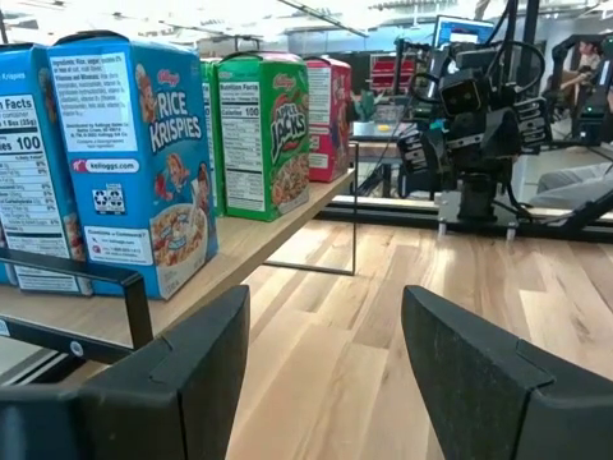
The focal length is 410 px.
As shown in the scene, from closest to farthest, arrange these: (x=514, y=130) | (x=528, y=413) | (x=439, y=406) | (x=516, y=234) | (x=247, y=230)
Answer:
(x=528, y=413) < (x=439, y=406) < (x=247, y=230) < (x=514, y=130) < (x=516, y=234)

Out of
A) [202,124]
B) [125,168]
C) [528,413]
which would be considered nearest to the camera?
[528,413]

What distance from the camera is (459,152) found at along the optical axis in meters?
0.561

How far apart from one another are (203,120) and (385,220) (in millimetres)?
572

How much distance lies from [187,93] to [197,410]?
0.190 m

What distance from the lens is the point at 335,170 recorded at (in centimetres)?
45.3

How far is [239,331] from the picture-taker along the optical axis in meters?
0.088

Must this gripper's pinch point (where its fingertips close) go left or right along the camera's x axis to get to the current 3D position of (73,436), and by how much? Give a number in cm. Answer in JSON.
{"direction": "left", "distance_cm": 2.7}

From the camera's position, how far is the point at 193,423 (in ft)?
0.209

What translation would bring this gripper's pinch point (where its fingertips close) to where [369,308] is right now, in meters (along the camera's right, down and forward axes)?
(0.067, 0.072, 0.378)

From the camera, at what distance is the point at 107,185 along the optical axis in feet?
0.603

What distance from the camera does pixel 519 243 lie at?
67.1 centimetres

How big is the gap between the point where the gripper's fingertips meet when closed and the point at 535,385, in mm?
57

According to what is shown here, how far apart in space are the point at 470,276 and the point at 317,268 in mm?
208

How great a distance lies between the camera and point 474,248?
0.652 metres

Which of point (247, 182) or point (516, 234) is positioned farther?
point (516, 234)

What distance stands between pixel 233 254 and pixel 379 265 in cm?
37.1

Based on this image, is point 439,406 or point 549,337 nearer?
point 439,406

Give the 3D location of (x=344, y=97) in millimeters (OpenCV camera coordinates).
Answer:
(41, -146, 461)

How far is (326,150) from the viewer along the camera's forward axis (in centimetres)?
43.7

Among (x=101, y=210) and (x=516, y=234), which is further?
(x=516, y=234)

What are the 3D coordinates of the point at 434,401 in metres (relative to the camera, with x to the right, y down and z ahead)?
(0.027, 0.036, 0.087)

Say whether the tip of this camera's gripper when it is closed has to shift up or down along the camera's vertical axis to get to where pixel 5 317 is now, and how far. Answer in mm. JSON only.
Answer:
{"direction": "down", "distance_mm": 21}

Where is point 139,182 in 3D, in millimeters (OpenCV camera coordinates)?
(-74, -21, 182)

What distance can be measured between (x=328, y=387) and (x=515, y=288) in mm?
303

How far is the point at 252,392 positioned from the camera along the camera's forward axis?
356mm

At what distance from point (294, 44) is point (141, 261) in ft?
13.611
